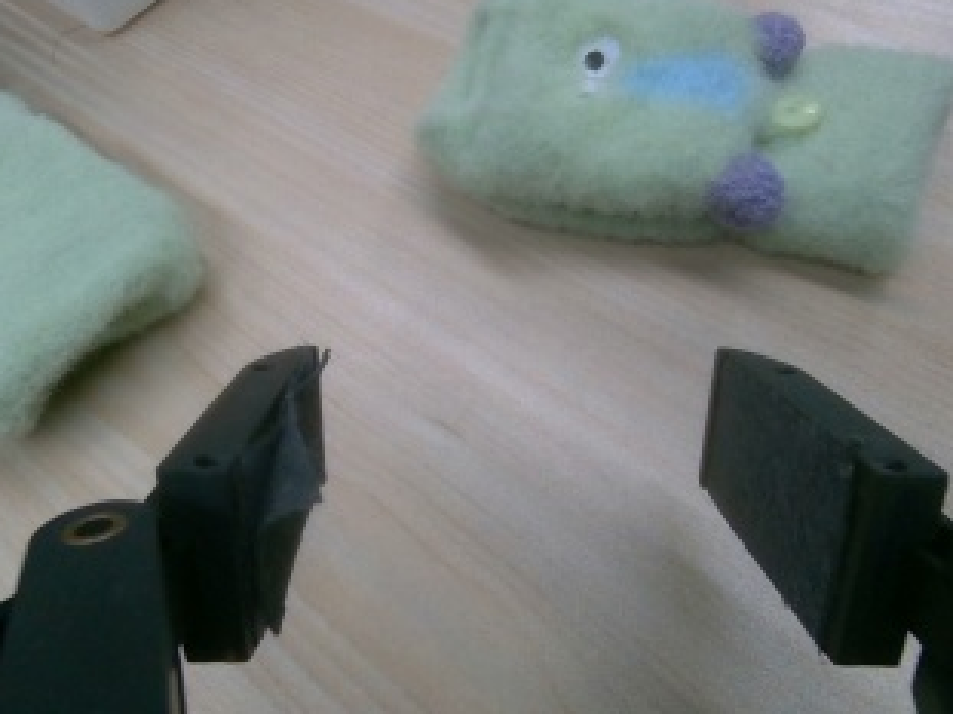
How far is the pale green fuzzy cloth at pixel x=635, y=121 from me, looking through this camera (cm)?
approx. 14.2 centimeters
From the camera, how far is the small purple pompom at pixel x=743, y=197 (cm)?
approx. 13.1 centimeters
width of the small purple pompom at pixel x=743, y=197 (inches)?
approx. 0.6 inches
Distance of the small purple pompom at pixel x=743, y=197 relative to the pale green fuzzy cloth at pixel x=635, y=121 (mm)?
approx. 29 millimeters
